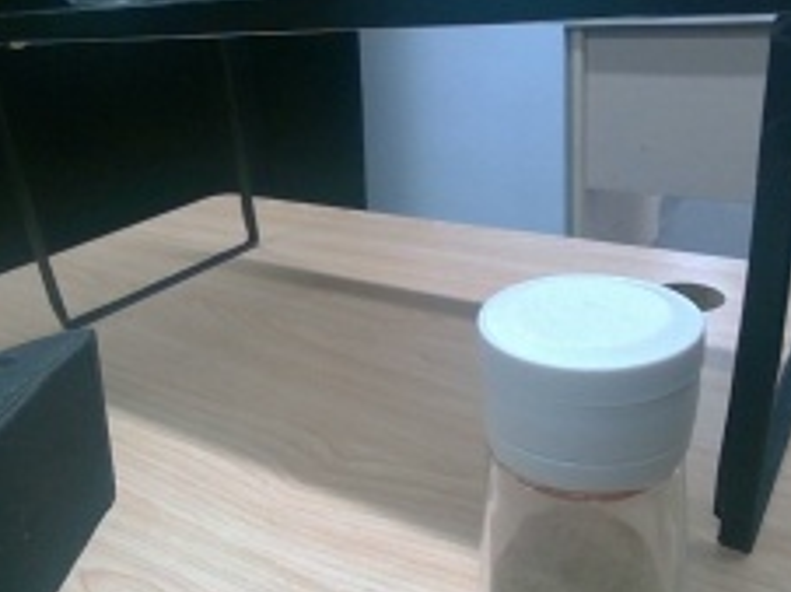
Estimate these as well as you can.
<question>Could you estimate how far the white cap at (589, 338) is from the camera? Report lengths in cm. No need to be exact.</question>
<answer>Roughly 23 cm.</answer>
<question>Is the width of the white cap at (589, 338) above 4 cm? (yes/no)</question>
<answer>yes</answer>
